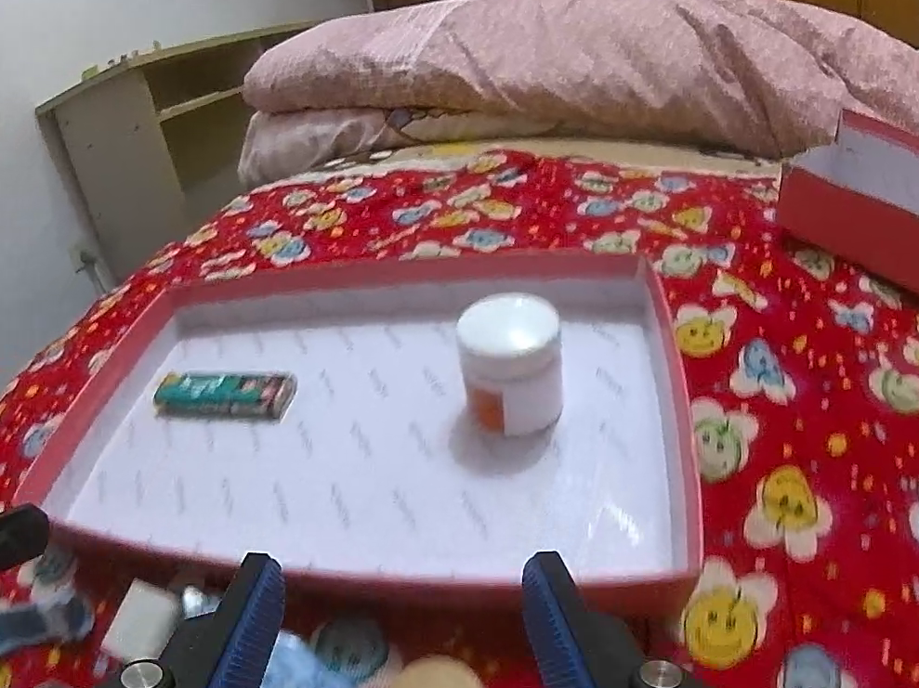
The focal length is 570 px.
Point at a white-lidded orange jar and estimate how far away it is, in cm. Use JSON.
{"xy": [505, 333], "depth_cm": 21.0}
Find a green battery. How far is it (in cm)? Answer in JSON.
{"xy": [201, 395], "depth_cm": 27.7}
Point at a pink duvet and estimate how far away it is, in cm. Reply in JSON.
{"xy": [754, 73], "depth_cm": 49.9}
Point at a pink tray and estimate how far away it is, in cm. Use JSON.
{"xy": [376, 488], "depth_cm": 22.7}
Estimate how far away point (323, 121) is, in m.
0.76
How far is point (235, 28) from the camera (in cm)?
179.8
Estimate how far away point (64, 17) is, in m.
1.10
